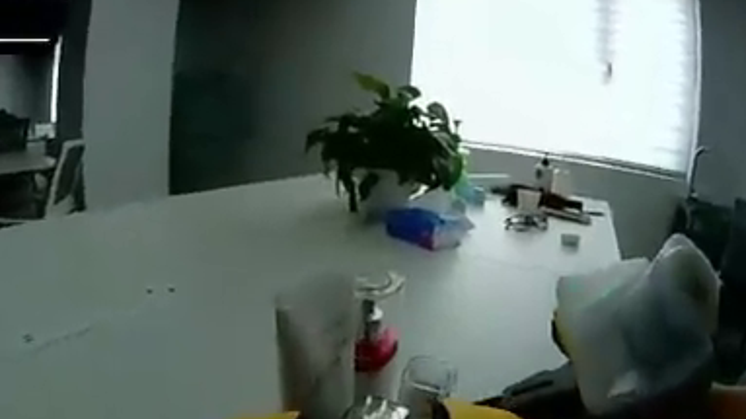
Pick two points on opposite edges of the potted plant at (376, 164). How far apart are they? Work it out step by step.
True span ≈ 29.7 cm
Edge pixels: (349, 199), (422, 108)
Apparent span = sqrt((422 - 349)^2 + (199 - 108)^2) = 117 px
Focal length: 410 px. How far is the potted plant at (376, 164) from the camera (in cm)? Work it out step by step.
Depth = focal length * true span / apparent span = 410 * 29.7 / 117 = 104.1 cm
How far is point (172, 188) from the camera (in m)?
3.766
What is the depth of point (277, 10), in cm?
292.2
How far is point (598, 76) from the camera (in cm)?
200.0
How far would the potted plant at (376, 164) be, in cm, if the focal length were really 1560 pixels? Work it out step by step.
Depth = focal length * true span / apparent span = 1560 * 29.7 / 117 = 396.0 cm
